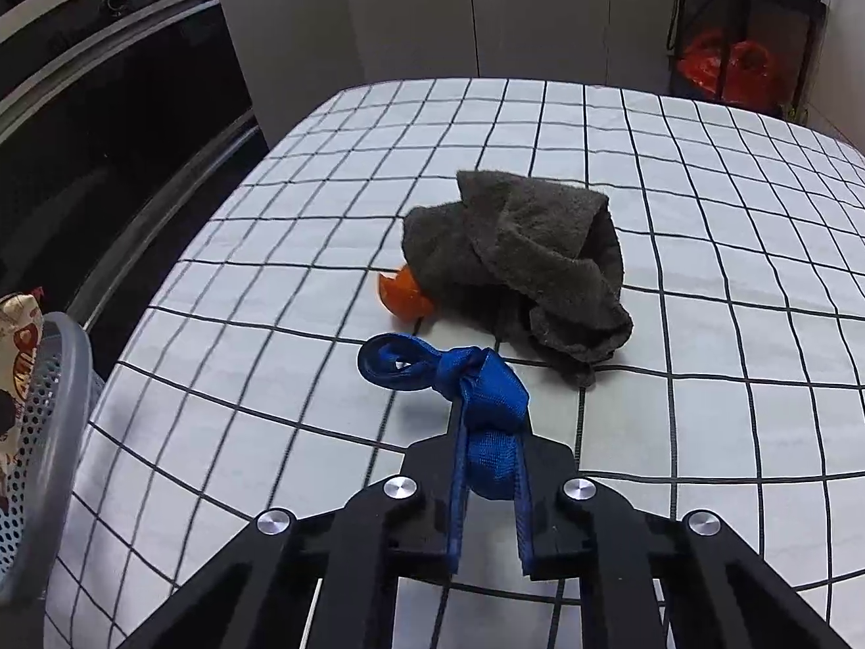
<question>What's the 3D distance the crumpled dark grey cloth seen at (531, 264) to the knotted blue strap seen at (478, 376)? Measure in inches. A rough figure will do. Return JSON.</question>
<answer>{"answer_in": 2}</answer>
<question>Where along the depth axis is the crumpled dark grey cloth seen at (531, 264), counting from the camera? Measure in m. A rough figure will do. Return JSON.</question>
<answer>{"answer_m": 0.14}</answer>
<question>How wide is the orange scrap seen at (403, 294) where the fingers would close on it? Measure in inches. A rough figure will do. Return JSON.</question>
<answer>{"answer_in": 1}</answer>
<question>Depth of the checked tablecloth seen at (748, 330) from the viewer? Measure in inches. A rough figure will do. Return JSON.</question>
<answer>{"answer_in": 7}</answer>
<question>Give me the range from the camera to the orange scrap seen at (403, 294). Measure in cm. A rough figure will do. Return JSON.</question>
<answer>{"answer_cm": 18}</answer>
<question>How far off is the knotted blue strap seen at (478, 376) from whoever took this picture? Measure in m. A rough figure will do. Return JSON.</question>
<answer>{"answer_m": 0.11}</answer>
